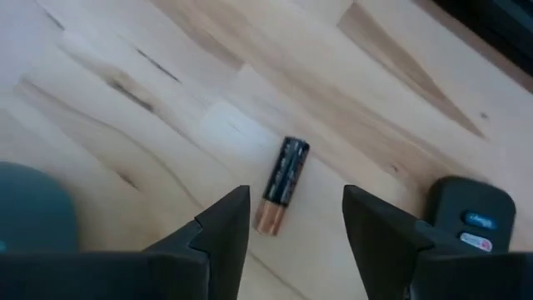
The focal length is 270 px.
Measured sideways from the fingers, the position of the dark remote located at (470, 220) is 3.2 inches to the right.
The gripper, to aim squarely at the dark remote located at (470, 220), must move in the image down.
The forward offset of the dark remote located at (470, 220) from the gripper's fingertips along the approach axis is 0.3 inches.
